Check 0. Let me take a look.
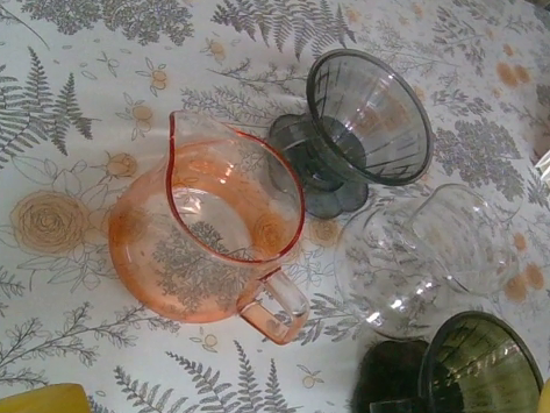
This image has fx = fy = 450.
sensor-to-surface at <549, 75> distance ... 65.5 centimetres
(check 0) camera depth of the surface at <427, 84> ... 49.8 centimetres
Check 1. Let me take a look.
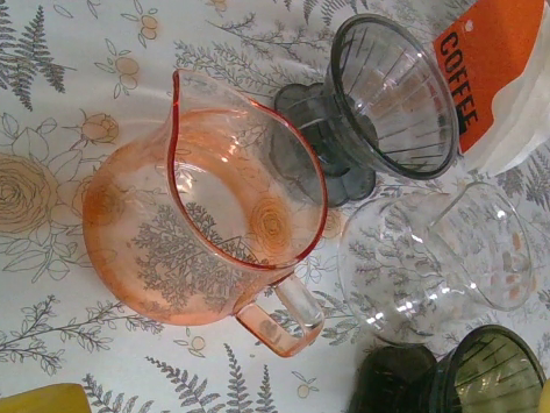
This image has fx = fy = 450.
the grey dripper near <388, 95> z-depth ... 31.1 centimetres
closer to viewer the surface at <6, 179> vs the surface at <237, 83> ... the surface at <6, 179>
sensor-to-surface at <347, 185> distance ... 32.4 centimetres
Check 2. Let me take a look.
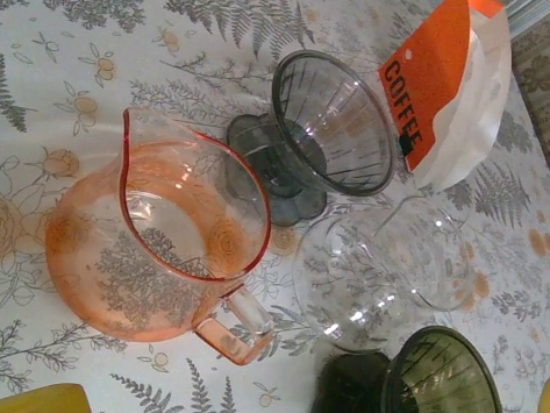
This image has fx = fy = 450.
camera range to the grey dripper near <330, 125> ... 34.4 centimetres
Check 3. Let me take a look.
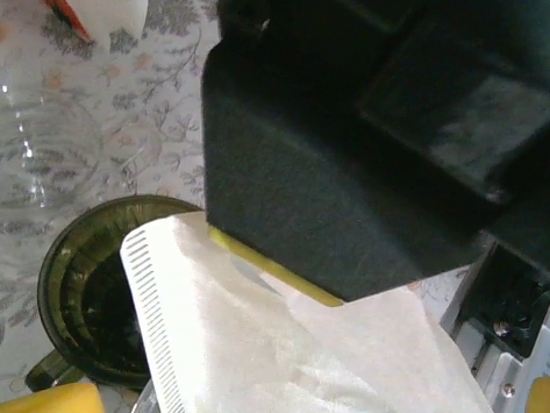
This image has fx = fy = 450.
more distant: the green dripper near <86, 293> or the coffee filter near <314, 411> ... the green dripper
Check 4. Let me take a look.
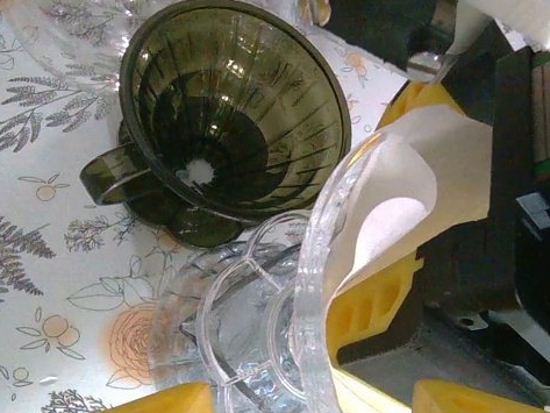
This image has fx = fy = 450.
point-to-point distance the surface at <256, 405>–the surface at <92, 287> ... 11.7 centimetres
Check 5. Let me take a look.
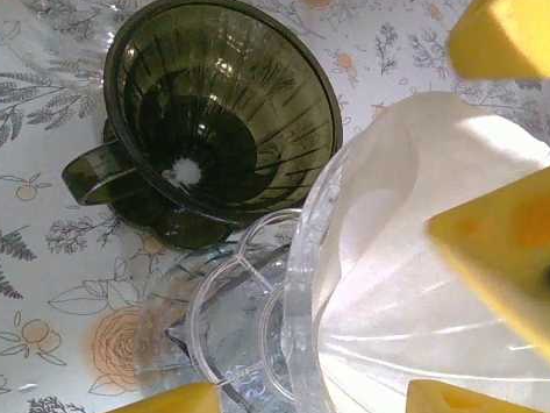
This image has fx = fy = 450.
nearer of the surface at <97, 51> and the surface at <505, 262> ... the surface at <505, 262>
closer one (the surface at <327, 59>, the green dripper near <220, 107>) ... the green dripper near <220, 107>
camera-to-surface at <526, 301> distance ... 6.7 centimetres
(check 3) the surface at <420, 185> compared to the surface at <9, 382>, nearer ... the surface at <420, 185>
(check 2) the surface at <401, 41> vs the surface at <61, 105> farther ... the surface at <401, 41>
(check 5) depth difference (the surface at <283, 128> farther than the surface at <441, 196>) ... 11.3 centimetres
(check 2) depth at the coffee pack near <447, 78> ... 41.6 centimetres
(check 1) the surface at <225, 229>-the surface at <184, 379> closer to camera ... the surface at <184, 379>
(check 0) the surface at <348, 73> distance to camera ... 32.9 centimetres
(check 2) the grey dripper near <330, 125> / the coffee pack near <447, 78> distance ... 14.9 centimetres
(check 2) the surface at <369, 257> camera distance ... 38.0 centimetres
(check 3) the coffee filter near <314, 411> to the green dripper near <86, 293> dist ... 17.9 centimetres
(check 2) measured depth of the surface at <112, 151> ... 29.1 centimetres
